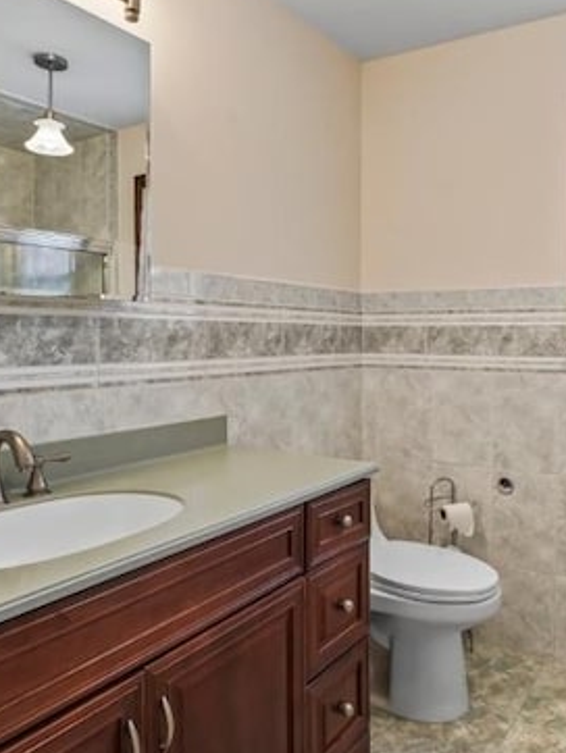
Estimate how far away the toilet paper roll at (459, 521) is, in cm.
250.6
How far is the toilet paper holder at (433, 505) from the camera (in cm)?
269.9
